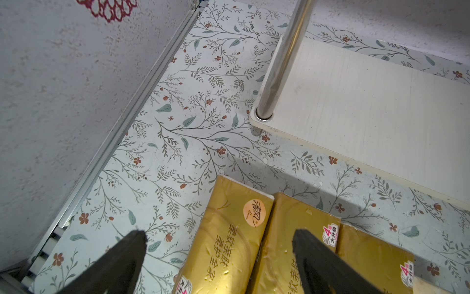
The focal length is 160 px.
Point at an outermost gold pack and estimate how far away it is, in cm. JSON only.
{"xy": [216, 271], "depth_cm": 18.9}
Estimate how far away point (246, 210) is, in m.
0.21
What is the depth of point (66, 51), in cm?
25.5
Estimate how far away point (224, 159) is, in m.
0.31
